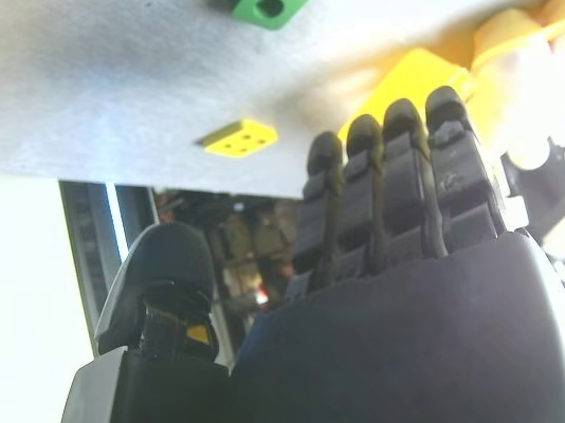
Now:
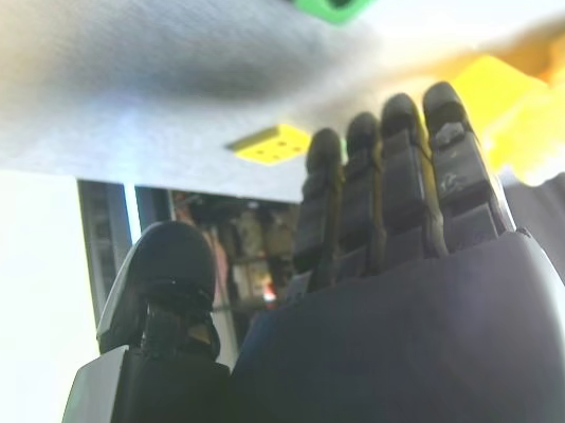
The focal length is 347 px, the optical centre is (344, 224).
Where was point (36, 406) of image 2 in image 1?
[34, 400]
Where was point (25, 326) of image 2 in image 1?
[19, 325]
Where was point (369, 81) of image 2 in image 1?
[317, 76]
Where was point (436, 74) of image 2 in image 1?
[376, 67]
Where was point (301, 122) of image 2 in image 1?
[261, 116]
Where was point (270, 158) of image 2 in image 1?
[238, 151]
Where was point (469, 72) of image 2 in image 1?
[403, 64]
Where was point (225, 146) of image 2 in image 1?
[195, 142]
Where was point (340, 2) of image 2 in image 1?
[273, 12]
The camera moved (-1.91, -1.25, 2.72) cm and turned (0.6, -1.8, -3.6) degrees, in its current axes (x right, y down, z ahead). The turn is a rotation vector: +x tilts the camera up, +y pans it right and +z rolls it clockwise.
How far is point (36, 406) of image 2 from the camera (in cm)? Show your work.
In image 1: (34, 400)
Lens distortion: too large to triangulate
Depth ≈ 32.1 cm
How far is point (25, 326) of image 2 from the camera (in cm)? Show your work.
In image 1: (19, 325)
Lens distortion: too large to triangulate
Depth ≈ 32.2 cm
